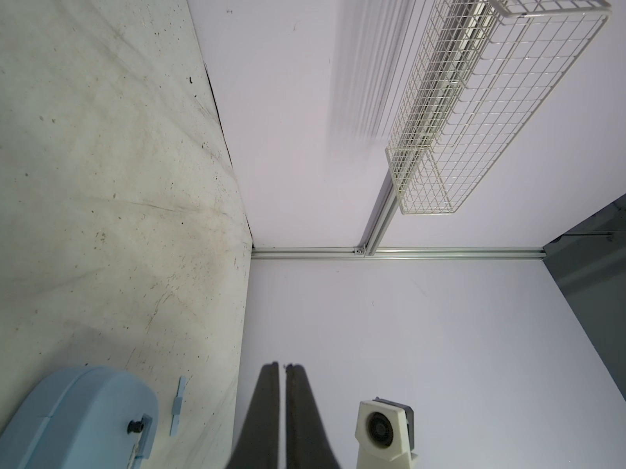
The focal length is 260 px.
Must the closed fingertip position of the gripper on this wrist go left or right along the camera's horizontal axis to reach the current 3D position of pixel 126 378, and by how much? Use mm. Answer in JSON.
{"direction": "left", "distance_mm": 106}

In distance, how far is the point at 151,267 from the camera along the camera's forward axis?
0.250m

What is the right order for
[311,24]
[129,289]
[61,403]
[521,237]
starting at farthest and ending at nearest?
[521,237] > [311,24] > [129,289] > [61,403]

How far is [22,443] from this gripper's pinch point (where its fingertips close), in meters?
0.132

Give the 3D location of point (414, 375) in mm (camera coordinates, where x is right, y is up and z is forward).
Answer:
(260, -345, 725)

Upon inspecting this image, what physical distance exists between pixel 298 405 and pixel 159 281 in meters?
0.247

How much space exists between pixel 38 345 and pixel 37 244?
53 mm

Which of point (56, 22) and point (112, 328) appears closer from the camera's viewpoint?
point (56, 22)

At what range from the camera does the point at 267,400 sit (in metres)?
0.074

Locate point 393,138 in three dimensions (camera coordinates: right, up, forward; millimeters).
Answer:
(154, 176, 533)

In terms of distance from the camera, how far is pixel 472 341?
78.1 centimetres

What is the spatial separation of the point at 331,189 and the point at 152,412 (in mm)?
544

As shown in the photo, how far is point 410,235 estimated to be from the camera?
2.752 ft

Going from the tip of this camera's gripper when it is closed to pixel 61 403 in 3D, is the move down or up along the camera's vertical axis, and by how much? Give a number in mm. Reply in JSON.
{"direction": "down", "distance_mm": 32}

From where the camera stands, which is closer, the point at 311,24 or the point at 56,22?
the point at 56,22

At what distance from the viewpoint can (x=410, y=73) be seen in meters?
0.435

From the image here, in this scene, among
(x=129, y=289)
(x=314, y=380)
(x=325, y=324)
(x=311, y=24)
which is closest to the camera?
(x=129, y=289)

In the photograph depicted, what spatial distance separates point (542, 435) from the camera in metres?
0.676

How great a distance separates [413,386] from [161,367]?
64.8 centimetres

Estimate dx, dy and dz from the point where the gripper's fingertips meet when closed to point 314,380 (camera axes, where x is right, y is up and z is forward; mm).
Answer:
(10, -312, 609)

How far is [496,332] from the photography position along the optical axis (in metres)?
0.799

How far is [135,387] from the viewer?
163mm

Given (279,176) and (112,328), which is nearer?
(112,328)

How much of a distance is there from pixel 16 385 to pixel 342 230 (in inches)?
29.20

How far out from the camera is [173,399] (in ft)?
0.981

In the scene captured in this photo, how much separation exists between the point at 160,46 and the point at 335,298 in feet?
2.334

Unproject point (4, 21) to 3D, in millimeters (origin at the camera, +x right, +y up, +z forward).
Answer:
(-153, 99, 114)
